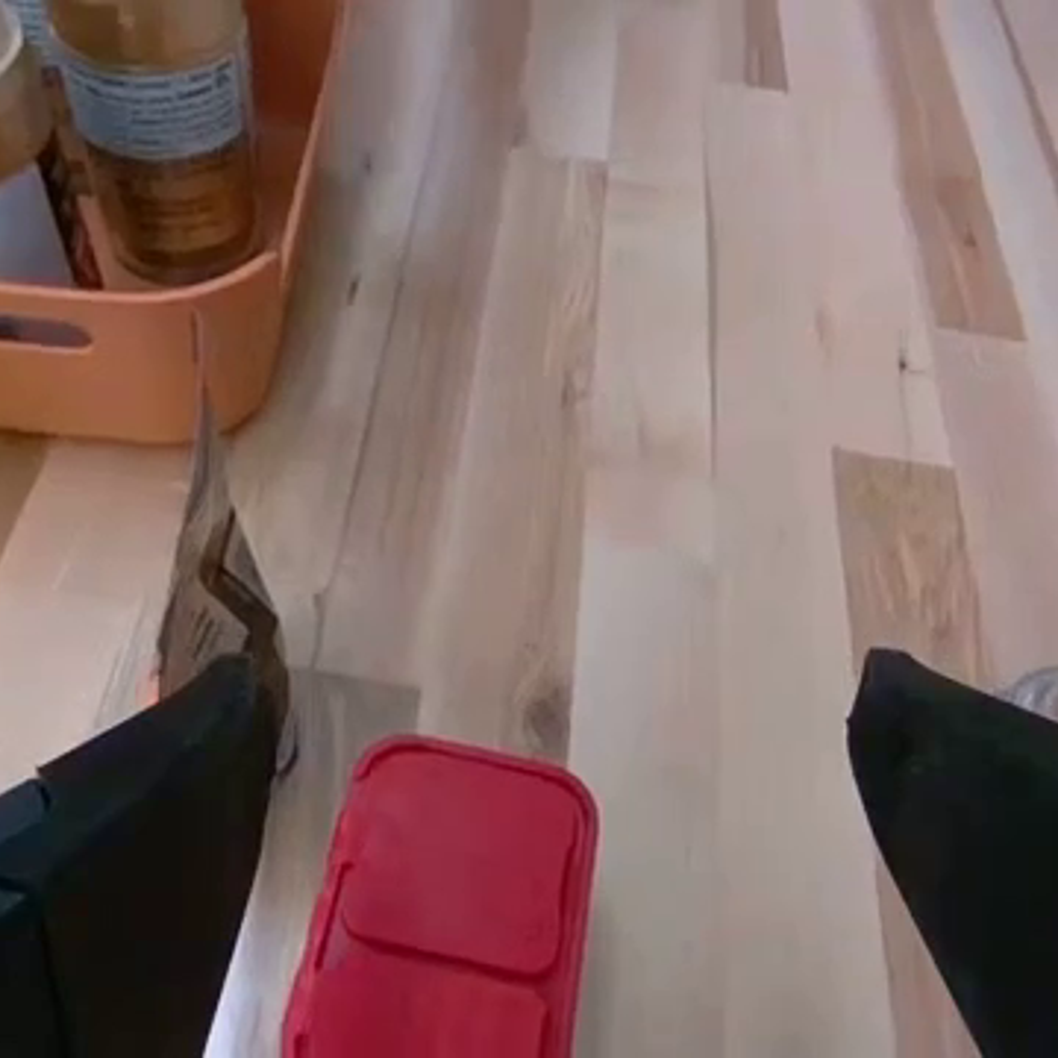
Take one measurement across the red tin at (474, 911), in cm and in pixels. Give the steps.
Real size: about 4.8 cm
Edges: (320, 892), (585, 926)
Size in pixels = sqrt((585 - 320)^2 + (926 - 892)^2) = 267 px
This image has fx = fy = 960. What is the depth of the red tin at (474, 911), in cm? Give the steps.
Depth = focal length * real size / size in pixels = 960 * 4.8 / 267 = 17.3 cm
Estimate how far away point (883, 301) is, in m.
0.39
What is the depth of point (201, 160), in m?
0.31
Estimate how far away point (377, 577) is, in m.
0.30
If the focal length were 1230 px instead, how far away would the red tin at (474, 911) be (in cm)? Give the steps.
Depth = focal length * real size / size in pixels = 1230 * 4.8 / 267 = 22.1 cm
